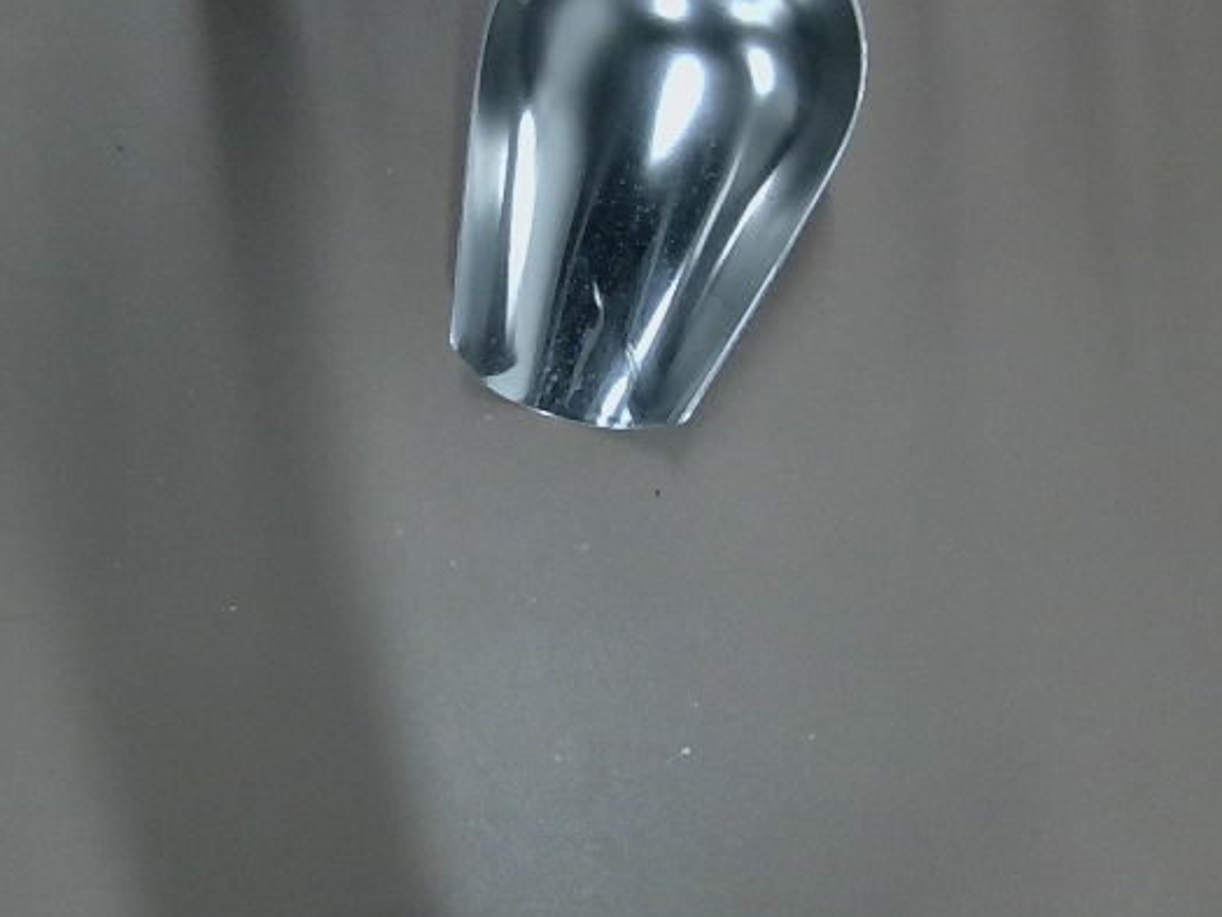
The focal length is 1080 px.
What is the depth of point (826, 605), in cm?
32.6
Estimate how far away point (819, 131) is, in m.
0.29
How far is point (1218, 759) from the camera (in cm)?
33.2
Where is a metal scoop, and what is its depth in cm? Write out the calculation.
Pixel: (656, 159)
Endpoints: (476, 79), (842, 149)
Size in pixels = √((842 - 476)² + (149 - 79)²) = 373 px
Physical size ≈ 10.0 cm
Distance from the camera = focal length × physical size / size in pixels = 1080 × 10.0 / 373 = 29.0 cm
